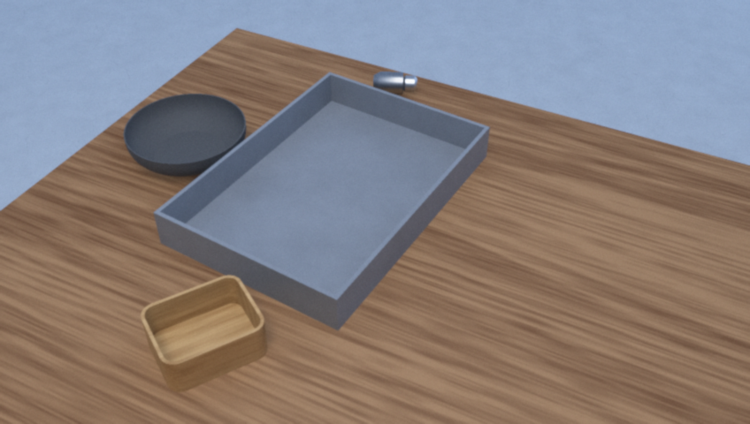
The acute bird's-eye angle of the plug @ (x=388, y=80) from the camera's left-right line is 3 deg.
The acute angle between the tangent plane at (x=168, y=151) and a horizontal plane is 0 deg.
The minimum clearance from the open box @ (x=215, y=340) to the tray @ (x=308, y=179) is 0.018 meters.
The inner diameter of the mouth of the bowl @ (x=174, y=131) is 0.107 meters.
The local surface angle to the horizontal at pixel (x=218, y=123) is 38 deg.
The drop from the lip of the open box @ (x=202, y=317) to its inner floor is 0.028 meters.
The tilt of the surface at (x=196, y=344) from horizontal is 0 deg.
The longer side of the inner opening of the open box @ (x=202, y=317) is 0.070 meters.
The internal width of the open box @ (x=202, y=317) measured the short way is 0.055 meters.
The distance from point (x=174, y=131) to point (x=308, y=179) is 0.149 meters.
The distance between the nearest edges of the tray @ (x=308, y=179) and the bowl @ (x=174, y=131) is 0.005 meters.
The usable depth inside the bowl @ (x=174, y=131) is 0.029 meters.
